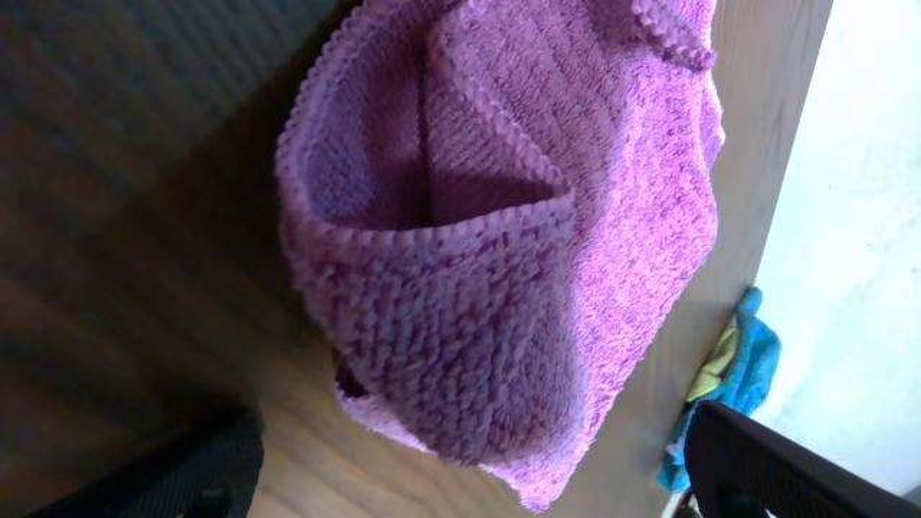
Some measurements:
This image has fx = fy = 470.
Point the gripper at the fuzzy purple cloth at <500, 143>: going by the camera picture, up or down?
up
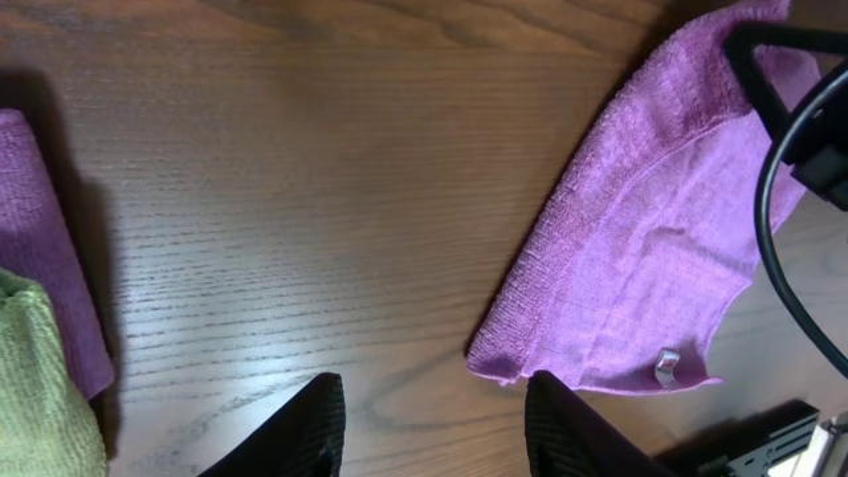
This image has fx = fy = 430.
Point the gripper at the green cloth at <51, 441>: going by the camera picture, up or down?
down
